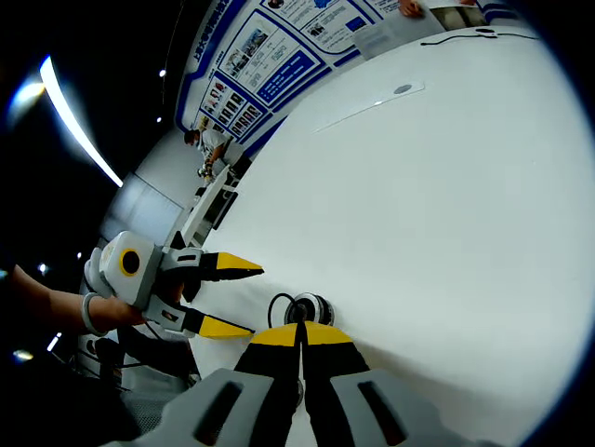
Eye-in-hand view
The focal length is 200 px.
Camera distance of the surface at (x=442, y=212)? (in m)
0.125 m
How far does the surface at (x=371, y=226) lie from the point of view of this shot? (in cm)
17.4 cm
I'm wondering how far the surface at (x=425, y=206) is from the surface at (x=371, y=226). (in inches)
2.1 in
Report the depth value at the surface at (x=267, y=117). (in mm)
2518 mm
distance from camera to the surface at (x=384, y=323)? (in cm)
11.8 cm
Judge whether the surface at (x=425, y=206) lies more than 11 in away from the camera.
no
